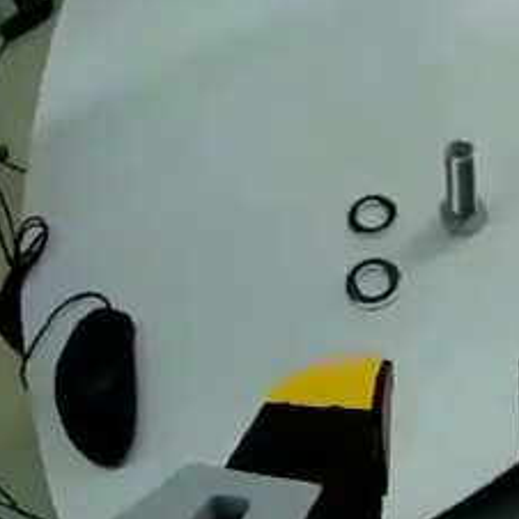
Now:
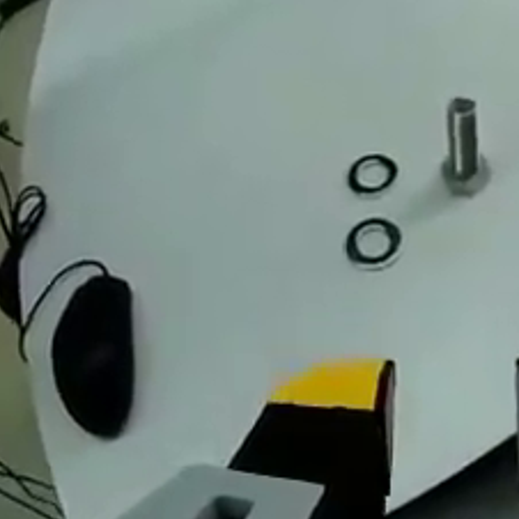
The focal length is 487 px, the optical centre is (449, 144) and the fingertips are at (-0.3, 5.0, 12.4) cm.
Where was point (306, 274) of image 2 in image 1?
[307, 311]
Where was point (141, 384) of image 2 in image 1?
[144, 414]
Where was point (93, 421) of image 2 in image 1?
[95, 449]
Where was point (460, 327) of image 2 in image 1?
[460, 362]
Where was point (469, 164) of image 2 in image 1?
[467, 205]
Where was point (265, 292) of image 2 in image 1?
[266, 328]
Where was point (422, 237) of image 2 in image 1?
[421, 277]
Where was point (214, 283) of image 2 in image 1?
[216, 318]
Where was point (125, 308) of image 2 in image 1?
[128, 341]
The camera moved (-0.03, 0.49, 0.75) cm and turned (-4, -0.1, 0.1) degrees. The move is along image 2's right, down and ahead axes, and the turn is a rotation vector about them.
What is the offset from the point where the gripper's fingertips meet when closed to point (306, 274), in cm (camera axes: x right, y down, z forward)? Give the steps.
Match in image 1: (307, 311)
Lens distortion: too large to triangulate
Depth ≈ 28.9 cm
Right of the camera ≈ -9.0 cm
Down from the camera ≈ 8.2 cm
From the fingertips = (right, down, depth) - fingertips = (-9.0, 8.2, 28.9) - (-0.3, 5.0, 12.4) = (-8.7, 3.2, 16.5) cm
Between the fingers? no
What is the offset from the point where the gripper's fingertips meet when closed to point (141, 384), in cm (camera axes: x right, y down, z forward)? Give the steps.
Match in image 1: (144, 414)
Lens distortion: too large to triangulate
Depth ≈ 23.5 cm
Right of the camera ≈ -19.6 cm
Down from the camera ≈ 15.3 cm
From the fingertips = (right, down, depth) - fingertips = (-19.6, 15.3, 23.5) - (-0.3, 5.0, 12.4) = (-19.3, 10.3, 11.1) cm
Between the fingers? no
